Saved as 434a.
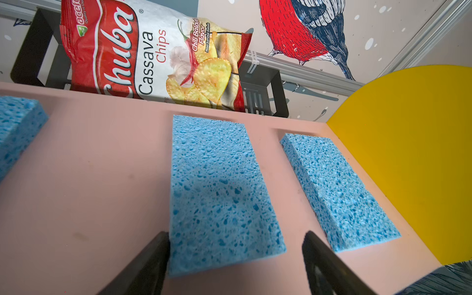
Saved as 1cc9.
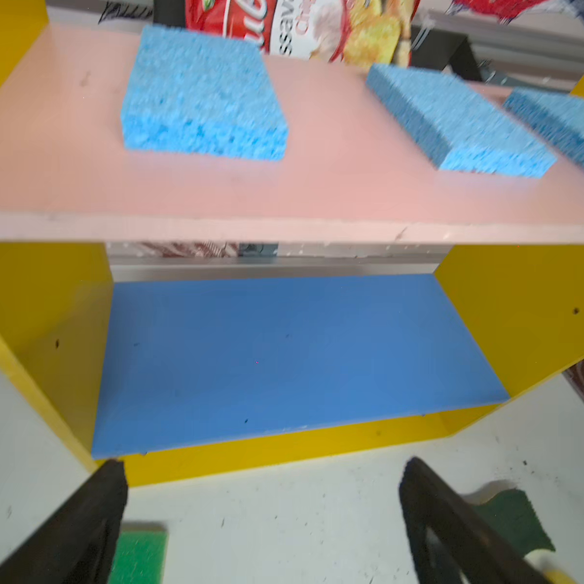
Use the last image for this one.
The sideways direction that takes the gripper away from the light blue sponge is right.
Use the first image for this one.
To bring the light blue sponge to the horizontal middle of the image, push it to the left.
